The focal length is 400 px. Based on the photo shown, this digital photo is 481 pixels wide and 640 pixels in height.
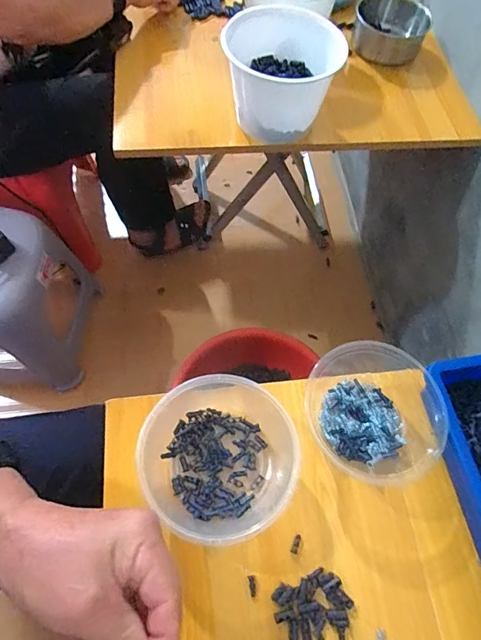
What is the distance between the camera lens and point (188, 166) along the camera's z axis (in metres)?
1.263

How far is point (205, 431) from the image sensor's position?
0.416m

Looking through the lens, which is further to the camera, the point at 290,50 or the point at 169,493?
the point at 290,50

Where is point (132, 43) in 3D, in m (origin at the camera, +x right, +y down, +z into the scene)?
(-0.195, -0.501, 0.742)

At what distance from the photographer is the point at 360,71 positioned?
741 mm

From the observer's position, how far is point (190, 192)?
1307 mm

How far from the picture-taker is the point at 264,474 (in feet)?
1.316

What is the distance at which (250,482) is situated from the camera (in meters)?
0.398

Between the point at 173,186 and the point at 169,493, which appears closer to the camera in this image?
the point at 169,493

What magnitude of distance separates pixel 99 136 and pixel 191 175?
447 mm

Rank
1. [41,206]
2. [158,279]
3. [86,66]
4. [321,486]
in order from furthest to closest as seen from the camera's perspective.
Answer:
1. [158,279]
2. [41,206]
3. [86,66]
4. [321,486]

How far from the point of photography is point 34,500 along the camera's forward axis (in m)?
0.250

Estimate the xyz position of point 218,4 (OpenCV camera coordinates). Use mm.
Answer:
(-43, -629, 814)

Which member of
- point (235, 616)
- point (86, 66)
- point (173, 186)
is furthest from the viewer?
point (173, 186)

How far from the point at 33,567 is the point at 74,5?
760 mm

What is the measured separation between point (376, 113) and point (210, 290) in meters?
0.588

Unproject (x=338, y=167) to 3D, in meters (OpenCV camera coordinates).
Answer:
(0.305, -0.470, 1.246)

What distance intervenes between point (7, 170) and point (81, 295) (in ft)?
1.030

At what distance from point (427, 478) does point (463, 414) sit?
77mm

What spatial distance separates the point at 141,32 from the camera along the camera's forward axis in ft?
2.490

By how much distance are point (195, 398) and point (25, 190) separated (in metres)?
0.696

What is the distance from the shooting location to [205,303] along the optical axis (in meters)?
1.079

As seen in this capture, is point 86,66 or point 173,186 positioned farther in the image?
point 173,186
